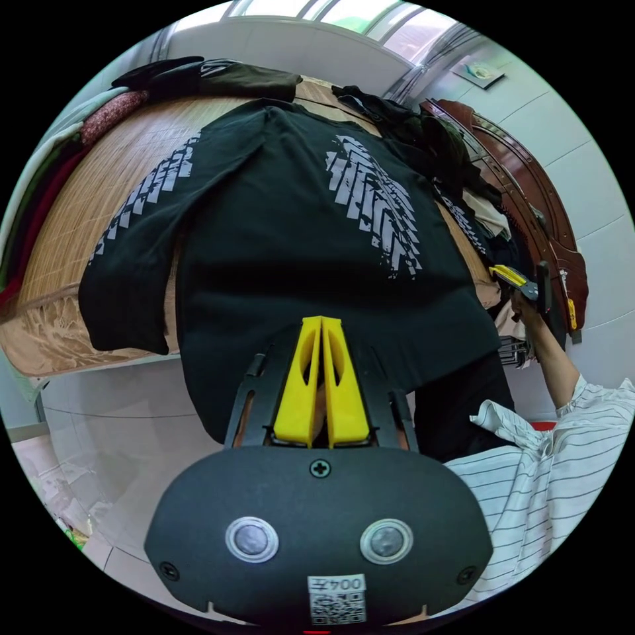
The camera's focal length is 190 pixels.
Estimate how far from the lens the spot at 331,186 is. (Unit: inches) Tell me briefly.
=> Roughly 10.1 inches from the viewpoint.
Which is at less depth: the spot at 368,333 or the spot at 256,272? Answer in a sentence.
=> The closer one is the spot at 256,272.
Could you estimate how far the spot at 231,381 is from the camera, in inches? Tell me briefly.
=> Roughly 6.1 inches from the viewpoint.
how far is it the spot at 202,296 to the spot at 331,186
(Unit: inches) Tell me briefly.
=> Roughly 10.0 inches in a straight line.
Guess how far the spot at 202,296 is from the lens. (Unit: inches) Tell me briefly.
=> Approximately 6.3 inches.
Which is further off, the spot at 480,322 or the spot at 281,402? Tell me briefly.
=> Probably the spot at 480,322.
